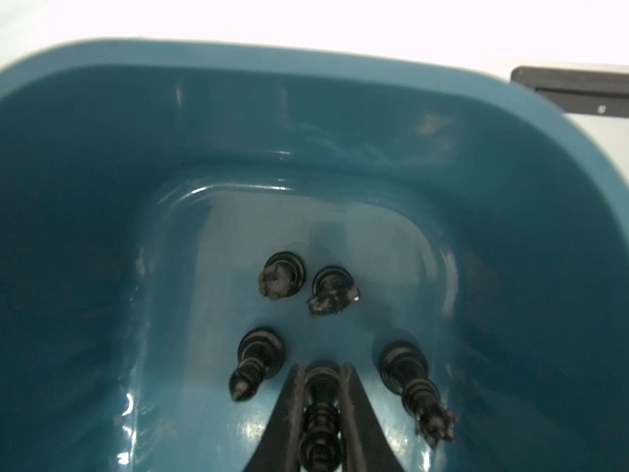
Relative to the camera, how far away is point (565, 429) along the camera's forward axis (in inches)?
2.56

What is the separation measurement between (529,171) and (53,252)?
0.447ft

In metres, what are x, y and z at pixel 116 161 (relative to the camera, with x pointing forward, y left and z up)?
(0.087, 0.063, 0.022)

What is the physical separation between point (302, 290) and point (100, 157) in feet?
0.265

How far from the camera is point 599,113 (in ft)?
0.311

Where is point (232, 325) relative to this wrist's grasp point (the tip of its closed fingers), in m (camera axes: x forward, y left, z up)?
(0.021, 0.037, 0.013)

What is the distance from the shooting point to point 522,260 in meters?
0.076

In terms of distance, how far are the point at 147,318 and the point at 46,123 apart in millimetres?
78

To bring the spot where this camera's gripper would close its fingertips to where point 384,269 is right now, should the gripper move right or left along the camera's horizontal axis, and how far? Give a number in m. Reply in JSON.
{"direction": "right", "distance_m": 0.027}

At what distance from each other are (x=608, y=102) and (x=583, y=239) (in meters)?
0.078

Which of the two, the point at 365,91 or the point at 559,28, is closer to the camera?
the point at 365,91

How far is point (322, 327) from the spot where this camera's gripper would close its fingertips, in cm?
2.2

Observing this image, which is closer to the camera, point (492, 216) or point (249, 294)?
point (492, 216)

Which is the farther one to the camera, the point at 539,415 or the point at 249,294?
the point at 249,294

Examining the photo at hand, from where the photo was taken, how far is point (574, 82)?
0.311ft

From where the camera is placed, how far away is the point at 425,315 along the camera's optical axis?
110 millimetres

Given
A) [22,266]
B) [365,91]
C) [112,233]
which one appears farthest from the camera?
[112,233]

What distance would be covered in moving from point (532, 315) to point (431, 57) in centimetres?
10.8

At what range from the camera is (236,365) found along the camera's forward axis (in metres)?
0.116

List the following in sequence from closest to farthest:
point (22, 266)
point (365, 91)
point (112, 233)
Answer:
point (365, 91) → point (22, 266) → point (112, 233)

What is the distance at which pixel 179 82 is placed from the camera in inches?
2.42

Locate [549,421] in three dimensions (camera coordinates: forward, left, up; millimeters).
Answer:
(69, -62, -46)

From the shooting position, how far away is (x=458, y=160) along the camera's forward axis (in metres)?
0.073

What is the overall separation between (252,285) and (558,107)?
137 mm

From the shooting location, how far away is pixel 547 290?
7.0 centimetres

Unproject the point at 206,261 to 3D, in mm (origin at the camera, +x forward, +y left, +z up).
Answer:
(117, 47, -10)

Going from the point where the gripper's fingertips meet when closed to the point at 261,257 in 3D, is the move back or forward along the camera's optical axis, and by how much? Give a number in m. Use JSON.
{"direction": "forward", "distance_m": 0.020}
